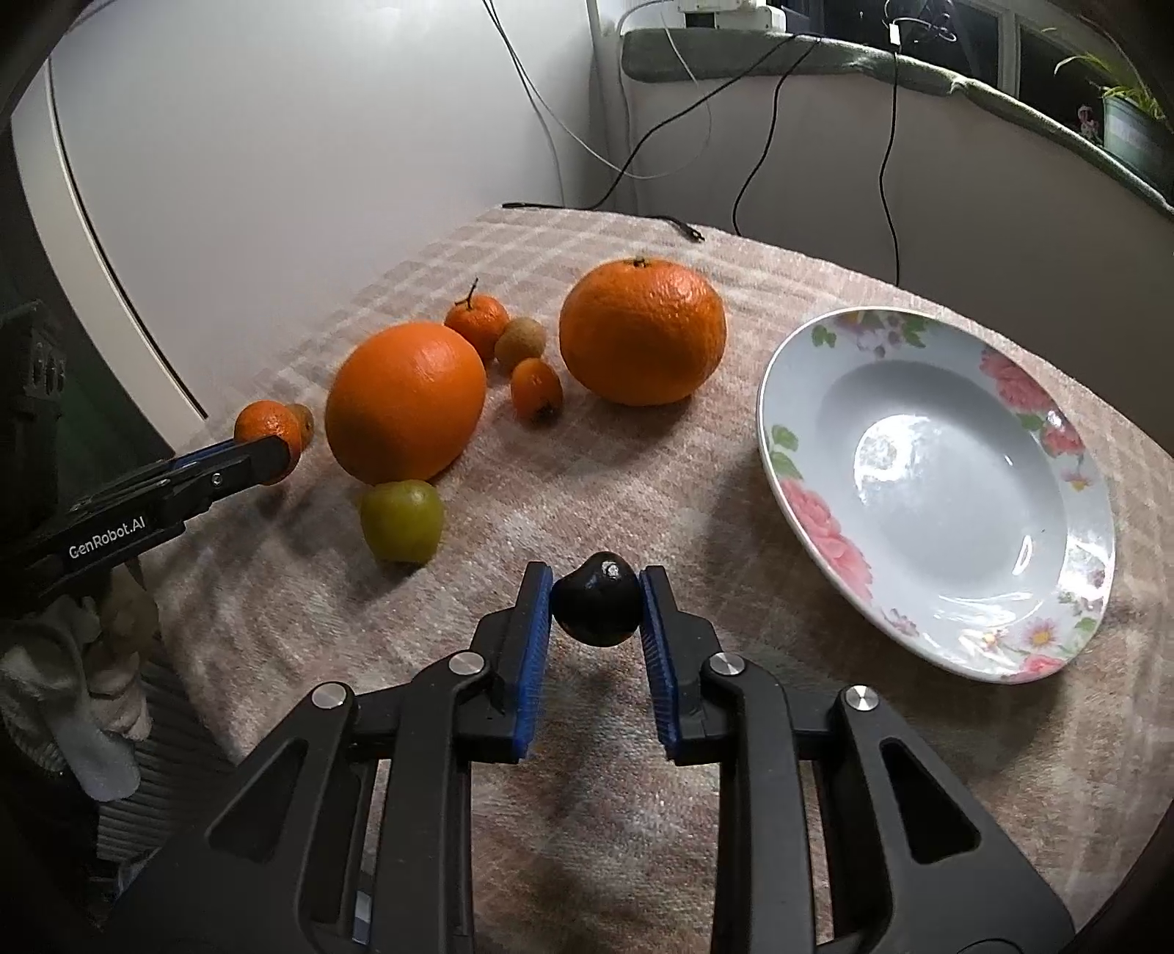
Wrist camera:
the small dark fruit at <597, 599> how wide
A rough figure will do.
Maybe 1 inch.
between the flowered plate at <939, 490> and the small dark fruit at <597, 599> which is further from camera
the flowered plate
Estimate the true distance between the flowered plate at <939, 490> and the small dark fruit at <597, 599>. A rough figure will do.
My estimate is 6 inches.
